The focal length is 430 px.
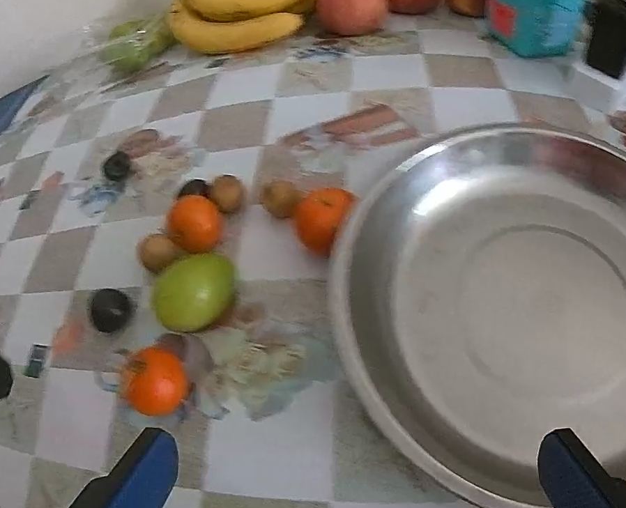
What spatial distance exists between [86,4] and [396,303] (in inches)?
25.67

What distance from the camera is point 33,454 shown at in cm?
21.6

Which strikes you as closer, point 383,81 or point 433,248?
point 433,248

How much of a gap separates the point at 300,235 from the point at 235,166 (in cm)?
11.1

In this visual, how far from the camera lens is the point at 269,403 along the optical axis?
211 millimetres

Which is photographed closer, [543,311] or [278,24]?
[543,311]

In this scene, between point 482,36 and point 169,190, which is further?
point 482,36

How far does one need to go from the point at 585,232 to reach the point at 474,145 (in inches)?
3.55

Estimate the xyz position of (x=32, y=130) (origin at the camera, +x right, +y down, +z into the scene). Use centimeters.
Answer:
(-37.0, -17.3, 46.0)

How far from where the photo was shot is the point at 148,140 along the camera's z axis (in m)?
0.373

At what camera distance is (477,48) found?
370 mm

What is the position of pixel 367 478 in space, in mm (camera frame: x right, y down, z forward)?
(24, 104, 179)

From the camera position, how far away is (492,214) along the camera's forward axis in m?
0.250

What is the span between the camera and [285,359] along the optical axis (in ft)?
0.732

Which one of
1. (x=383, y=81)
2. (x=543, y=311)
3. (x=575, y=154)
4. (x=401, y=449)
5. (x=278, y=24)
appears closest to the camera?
(x=401, y=449)

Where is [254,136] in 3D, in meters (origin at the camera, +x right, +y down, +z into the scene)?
(-0.048, -0.096, 0.338)

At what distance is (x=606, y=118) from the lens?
0.955ft

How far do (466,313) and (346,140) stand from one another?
0.162 meters

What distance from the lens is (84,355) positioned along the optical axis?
9.88 inches

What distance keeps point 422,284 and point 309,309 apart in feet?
0.213

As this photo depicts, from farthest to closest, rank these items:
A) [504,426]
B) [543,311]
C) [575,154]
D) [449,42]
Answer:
1. [449,42]
2. [575,154]
3. [543,311]
4. [504,426]

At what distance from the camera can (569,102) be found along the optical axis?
30.7 cm

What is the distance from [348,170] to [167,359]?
173mm
